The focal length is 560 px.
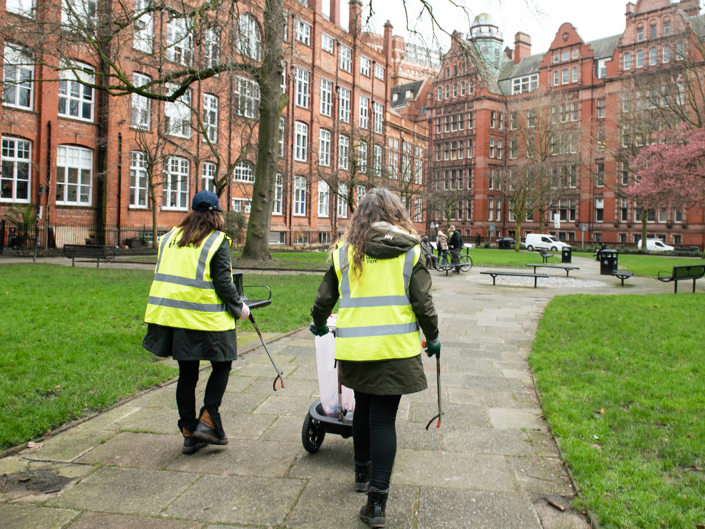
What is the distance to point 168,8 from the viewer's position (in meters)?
12.0

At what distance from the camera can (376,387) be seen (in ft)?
9.96

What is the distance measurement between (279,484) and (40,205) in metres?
26.7

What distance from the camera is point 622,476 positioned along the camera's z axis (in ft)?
11.4

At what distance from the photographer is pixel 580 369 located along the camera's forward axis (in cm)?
626

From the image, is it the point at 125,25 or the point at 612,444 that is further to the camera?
the point at 125,25

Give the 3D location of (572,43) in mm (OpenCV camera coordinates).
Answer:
(22694, -22775, 57943)

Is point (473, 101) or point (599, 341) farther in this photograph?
point (473, 101)

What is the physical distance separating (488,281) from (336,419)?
48.9ft

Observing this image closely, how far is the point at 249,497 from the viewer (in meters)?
3.21

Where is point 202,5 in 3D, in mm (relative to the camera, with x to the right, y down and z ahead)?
(-3277, -5636, 12045)

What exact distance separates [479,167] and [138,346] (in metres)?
60.4

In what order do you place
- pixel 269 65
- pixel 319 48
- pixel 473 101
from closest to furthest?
pixel 269 65 → pixel 319 48 → pixel 473 101

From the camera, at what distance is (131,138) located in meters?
28.2

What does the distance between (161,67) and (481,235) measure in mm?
53024

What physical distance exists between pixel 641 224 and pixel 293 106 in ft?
111

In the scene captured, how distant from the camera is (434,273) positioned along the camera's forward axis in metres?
21.2

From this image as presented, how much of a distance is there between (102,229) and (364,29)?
17824 mm

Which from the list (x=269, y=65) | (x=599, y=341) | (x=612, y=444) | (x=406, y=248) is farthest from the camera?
(x=269, y=65)

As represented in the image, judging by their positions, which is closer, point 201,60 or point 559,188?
point 201,60

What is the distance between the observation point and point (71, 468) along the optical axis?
3.56 m

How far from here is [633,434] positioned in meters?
4.20

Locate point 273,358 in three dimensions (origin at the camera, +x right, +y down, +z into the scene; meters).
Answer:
(-0.94, 1.12, 6.60)
